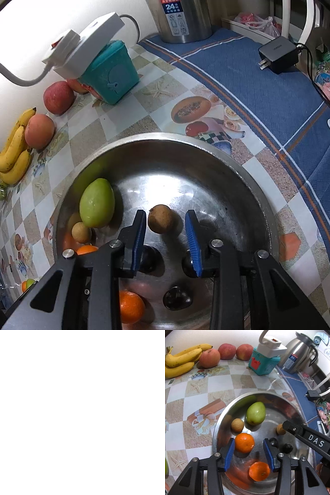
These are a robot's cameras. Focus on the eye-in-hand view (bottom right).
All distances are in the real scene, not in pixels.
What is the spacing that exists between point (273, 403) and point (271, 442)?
3.83 inches

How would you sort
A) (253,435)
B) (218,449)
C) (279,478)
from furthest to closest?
(253,435) > (218,449) > (279,478)

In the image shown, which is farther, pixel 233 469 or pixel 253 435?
pixel 253 435

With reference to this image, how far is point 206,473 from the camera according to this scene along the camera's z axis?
0.328 feet

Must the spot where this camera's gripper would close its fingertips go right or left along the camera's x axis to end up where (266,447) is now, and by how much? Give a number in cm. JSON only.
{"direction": "right", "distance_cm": 2.3}

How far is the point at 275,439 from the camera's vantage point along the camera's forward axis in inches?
5.81

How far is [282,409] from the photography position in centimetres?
19.4

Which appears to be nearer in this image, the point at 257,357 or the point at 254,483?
the point at 254,483

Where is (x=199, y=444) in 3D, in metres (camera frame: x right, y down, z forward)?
(-0.095, 0.060, 0.120)

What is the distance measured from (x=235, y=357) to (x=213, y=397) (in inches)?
9.06

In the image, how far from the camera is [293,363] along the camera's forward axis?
0.286 m

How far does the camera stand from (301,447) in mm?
160

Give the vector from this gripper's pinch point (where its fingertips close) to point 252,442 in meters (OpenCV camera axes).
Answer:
(0.007, 0.004, -0.002)

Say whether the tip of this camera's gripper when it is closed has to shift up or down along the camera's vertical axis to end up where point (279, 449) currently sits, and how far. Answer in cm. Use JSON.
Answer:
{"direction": "down", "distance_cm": 4.0}

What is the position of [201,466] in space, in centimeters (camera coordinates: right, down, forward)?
(-4.8, 5.4, 5.5)

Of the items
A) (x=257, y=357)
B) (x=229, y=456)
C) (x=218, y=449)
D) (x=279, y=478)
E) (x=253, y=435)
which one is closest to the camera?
(x=279, y=478)

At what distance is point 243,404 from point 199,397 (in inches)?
4.29

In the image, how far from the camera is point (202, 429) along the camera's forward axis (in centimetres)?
13.4

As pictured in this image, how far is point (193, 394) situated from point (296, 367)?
481mm

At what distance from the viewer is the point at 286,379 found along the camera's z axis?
29.9 centimetres

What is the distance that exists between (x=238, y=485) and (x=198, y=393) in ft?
0.692

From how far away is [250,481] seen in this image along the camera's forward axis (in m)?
0.110

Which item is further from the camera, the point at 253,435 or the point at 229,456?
the point at 253,435

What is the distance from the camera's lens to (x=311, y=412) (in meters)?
0.263

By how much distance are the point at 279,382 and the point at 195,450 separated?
0.331 m

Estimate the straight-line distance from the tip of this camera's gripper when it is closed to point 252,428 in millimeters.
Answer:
40

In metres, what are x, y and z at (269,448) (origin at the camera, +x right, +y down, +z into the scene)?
(0.027, 0.043, 0.084)
